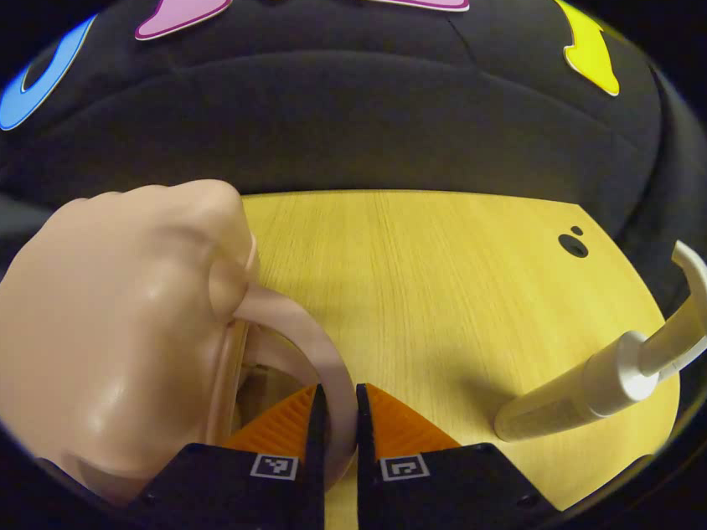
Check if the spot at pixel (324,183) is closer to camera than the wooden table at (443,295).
no

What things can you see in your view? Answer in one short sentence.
I can see a pale pink object with a curved handle, a white bottle with a nozzle, a wooden table, my gripper fingers, and a dark backdrop with colourful shapes.

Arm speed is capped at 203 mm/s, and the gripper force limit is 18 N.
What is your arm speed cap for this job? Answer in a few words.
203 mm/s

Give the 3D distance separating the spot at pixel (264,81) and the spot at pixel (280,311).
28 cm

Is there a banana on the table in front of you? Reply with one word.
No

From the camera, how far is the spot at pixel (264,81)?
22 cm

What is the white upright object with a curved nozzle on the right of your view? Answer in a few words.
A white dispenser bottle

